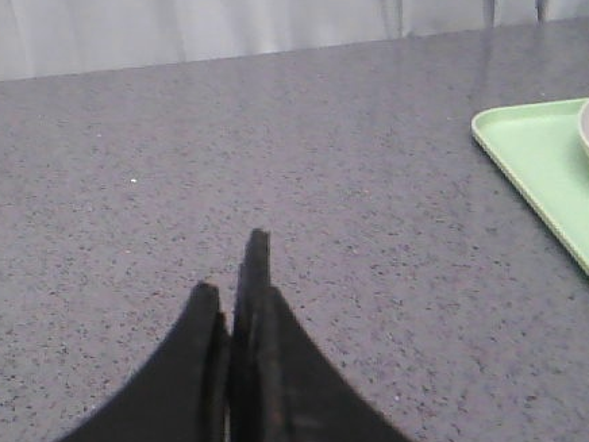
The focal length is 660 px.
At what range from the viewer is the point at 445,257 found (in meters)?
0.426

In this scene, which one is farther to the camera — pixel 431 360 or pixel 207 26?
pixel 207 26

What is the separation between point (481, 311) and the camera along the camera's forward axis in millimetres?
383

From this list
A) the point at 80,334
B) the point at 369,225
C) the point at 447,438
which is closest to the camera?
the point at 447,438

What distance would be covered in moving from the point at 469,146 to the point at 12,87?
1.662 feet

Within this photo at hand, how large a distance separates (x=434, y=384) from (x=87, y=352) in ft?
0.612

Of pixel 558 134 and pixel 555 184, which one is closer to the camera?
pixel 555 184

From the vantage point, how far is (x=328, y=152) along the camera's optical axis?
553 mm

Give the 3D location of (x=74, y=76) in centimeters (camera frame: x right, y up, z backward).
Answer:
(-25.5, 16.8, -74.8)

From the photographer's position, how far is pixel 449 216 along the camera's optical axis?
18.23 inches

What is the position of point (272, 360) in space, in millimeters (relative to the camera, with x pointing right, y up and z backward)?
(-3, -18, -89)

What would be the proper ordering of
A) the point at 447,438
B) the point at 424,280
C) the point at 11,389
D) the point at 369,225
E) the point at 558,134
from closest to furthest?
the point at 447,438
the point at 11,389
the point at 424,280
the point at 369,225
the point at 558,134

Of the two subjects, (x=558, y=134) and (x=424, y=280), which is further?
(x=558, y=134)

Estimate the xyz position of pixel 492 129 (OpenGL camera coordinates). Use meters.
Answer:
(0.164, 0.077, -0.564)

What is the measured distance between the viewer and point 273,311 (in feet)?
0.342

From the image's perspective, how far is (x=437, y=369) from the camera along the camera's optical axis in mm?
348

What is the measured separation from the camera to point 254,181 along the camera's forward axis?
0.519m

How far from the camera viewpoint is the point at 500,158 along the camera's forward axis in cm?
50.0

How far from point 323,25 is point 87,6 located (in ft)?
0.886

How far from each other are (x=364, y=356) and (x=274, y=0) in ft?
1.653

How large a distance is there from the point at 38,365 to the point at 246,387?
11.94 inches

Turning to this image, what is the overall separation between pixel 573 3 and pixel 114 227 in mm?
615

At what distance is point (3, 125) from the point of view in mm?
644
